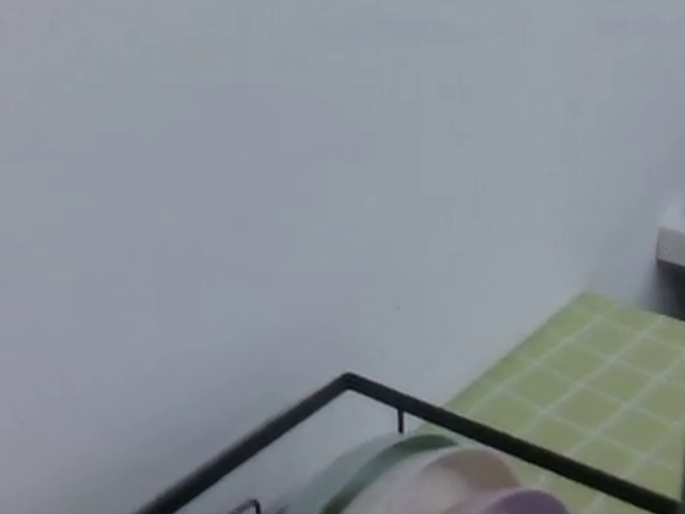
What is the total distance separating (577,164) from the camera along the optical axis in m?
0.812

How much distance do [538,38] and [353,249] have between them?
191 mm

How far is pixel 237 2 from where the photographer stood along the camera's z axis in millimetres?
513

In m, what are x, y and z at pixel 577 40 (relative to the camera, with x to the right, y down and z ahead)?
(0.151, -0.139, 0.758)

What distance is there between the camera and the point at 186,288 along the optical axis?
0.548 m

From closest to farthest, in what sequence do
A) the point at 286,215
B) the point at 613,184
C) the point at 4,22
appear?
the point at 4,22 → the point at 286,215 → the point at 613,184

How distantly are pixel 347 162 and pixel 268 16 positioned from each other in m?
0.106

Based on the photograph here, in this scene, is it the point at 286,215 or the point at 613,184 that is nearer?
the point at 286,215

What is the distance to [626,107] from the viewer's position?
2.759 feet

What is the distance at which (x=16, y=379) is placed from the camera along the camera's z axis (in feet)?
1.619

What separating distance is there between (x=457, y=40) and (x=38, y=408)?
0.306 m

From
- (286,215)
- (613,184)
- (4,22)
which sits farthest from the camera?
(613,184)

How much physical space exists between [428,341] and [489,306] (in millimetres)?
67

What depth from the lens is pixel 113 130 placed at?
48.4 centimetres

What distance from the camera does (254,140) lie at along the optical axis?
0.551 m

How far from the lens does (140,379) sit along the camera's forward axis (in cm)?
54.7

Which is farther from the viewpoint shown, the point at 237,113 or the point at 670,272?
the point at 670,272

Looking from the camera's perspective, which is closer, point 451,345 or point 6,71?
point 6,71

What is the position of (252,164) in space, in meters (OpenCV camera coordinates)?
(-0.042, -0.043, 0.555)

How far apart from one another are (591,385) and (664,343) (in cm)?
8.2

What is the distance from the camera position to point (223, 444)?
0.610 meters

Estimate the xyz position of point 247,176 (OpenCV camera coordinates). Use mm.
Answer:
(-45, -38, 555)

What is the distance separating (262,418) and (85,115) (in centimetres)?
22.1
